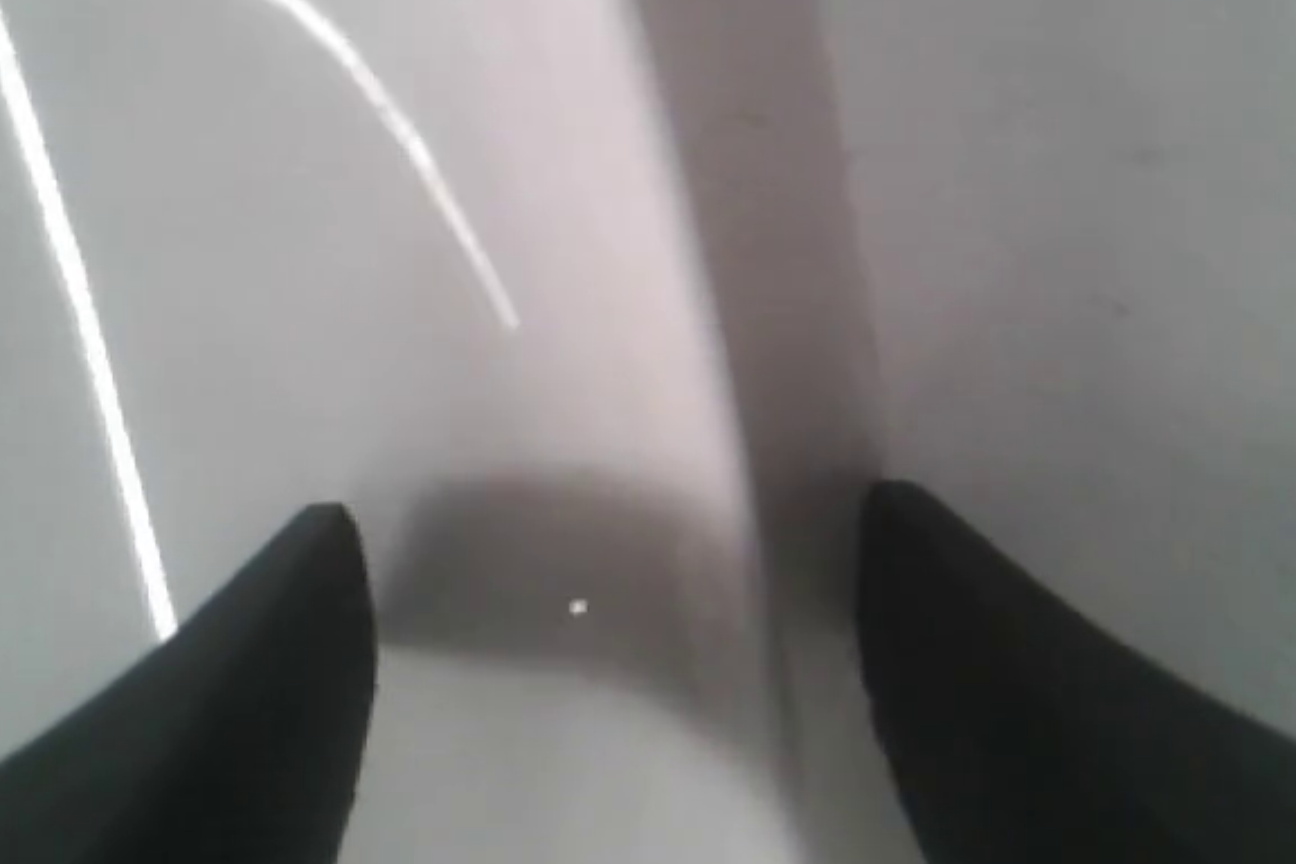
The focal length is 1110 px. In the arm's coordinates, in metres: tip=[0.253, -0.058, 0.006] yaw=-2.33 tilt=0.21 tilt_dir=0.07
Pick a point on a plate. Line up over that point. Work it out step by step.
Plate: pixel (212, 196)
Going straight down, the gripper lands at: (586, 639)
Offset right in the picture ~ -0.041 m
Offset up in the picture ~ 0.046 m
Picture right, in the arm's axes = (cos(yaw), sin(yaw)) = (cos(-2.33), sin(-2.33)) = (-0.688, -0.725)
Picture up, in the arm's axes = (-sin(yaw), cos(yaw)) = (0.725, -0.688)
Move = offset right * picture right + offset up * picture up = -0.041 * (-0.688, -0.725) + 0.046 * (0.725, -0.688) = (0.062, -0.002) m
Target = tip + move = (0.253, -0.058) + (0.062, -0.002) = (0.315, -0.060) m
Length of the move = sqrt(0.062**2 + (-0.002)**2) = 0.062 m
Lined up before moving (within 0.02 m)? 0.062 >= 0.02, so no
